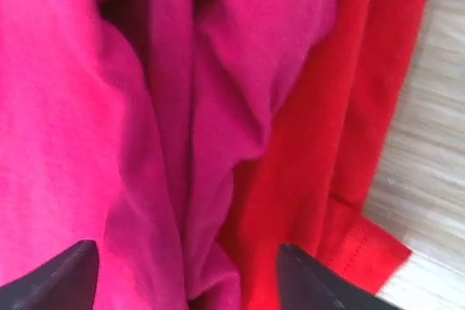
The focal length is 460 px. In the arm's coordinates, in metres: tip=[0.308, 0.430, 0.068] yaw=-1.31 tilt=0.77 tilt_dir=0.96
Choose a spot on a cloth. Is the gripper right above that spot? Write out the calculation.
Cloth: at (302, 194)
Going straight down, the gripper lands at: (184, 254)
Error right in the image ≈ 0.029 m
Error up in the image ≈ 0.019 m
Image right, in the arm's axes = (cos(yaw), sin(yaw)) = (cos(-1.31), sin(-1.31)) = (0.258, -0.966)
Image up, in the arm's axes = (-sin(yaw), cos(yaw)) = (0.966, 0.258)
Move = error right · image right + error up · image up = 0.029 · (0.258, -0.966) + 0.019 · (0.966, 0.258) = (0.026, -0.023) m
Target = tip + move = (0.308, 0.430) + (0.026, -0.023) = (0.334, 0.407) m
Distance to move = √(0.026² + (-0.023)²) = 0.035 m
Lined up (within 0.02 m)? 0.035 ≥ 0.02, so no
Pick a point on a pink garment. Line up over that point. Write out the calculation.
Pink garment: at (62, 81)
Going straight down, the gripper lands at: (184, 254)
Error right in the image ≈ -0.029 m
Error up in the image ≈ 0.054 m
Image right, in the arm's axes = (cos(yaw), sin(yaw)) = (cos(-1.31), sin(-1.31)) = (0.258, -0.966)
Image up, in the arm's axes = (-sin(yaw), cos(yaw)) = (0.966, 0.258)
Move = error right · image right + error up · image up = -0.029 · (0.258, -0.966) + 0.054 · (0.966, 0.258) = (0.045, 0.042) m
Target = tip + move = (0.308, 0.430) + (0.045, 0.042) = (0.353, 0.472) m
Distance to move = √(0.045² + 0.042²) = 0.062 m
Lined up already (within 0.02 m)? 0.062 ≥ 0.02, so no
